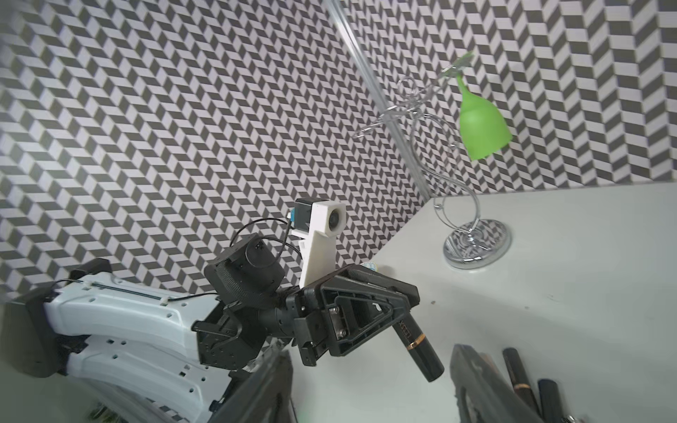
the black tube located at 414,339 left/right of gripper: right
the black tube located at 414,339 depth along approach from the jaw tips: 7 cm
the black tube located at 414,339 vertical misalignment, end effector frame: 8 cm down
